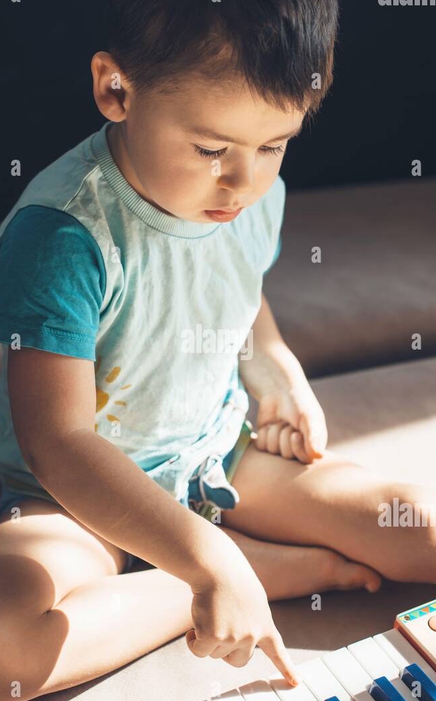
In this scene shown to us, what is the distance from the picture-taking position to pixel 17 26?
59.7 inches

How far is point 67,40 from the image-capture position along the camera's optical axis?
1550 mm

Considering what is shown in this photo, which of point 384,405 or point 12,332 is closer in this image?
point 12,332

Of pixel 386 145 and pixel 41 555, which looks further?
pixel 386 145

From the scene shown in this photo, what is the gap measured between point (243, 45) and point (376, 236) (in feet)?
3.13

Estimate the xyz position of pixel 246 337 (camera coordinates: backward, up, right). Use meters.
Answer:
(-1.00, 0.01, 0.03)

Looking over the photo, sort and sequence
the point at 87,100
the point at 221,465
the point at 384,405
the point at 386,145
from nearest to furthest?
1. the point at 221,465
2. the point at 384,405
3. the point at 87,100
4. the point at 386,145

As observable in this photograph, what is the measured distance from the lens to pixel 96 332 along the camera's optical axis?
781 millimetres

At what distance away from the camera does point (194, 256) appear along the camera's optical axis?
88 cm

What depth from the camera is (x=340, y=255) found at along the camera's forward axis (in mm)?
1509

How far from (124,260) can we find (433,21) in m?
1.27

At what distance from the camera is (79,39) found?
5.10 feet

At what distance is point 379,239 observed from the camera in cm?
158

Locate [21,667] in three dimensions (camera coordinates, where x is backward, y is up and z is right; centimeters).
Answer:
(-74, -27, -16)

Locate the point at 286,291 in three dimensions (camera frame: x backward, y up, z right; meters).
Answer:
(-1.37, 0.09, 0.11)

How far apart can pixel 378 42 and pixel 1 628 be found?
1.43 meters

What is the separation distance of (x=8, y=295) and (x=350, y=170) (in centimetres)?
128

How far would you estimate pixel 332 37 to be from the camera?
0.75m

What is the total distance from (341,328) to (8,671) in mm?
745

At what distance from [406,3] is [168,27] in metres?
1.25

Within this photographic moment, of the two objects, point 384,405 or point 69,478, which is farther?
point 384,405

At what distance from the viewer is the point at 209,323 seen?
910 millimetres

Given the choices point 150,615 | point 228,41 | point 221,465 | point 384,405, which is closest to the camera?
point 228,41
